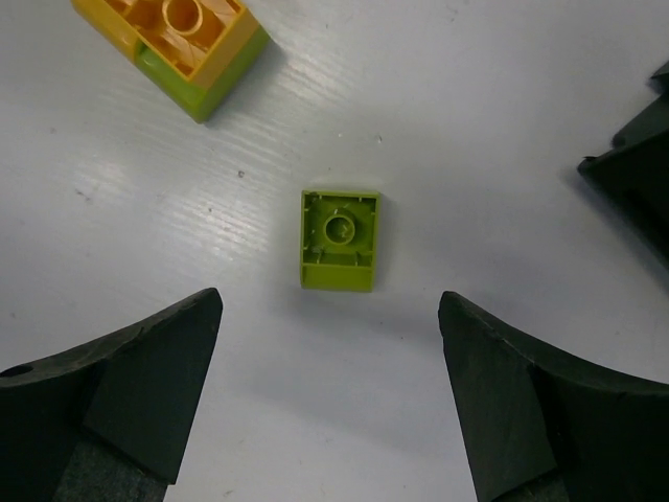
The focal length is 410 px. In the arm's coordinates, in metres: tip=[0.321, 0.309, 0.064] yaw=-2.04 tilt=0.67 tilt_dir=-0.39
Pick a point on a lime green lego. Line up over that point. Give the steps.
Lime green lego: pixel (340, 220)
Spot straight below the gripper: (335, 277)
Gap right in the picture ≈ 0.003 m
Gap up in the picture ≈ 0.025 m
Picture right, in the arm's axes = (cos(yaw), sin(yaw)) = (cos(-2.04), sin(-2.04)) = (-0.452, -0.892)
Picture up, in the arm's axes = (-sin(yaw), cos(yaw)) = (0.892, -0.452)
Move = gap right × picture right + gap up × picture up = 0.003 × (-0.452, -0.892) + 0.025 × (0.892, -0.452) = (0.021, -0.014) m
Target = tip + move = (0.321, 0.309) + (0.021, -0.014) = (0.342, 0.295) m
Distance to move = √(0.021² + (-0.014)²) = 0.025 m
Already lined up (within 0.02 m)? 0.025 ≥ 0.02, so no
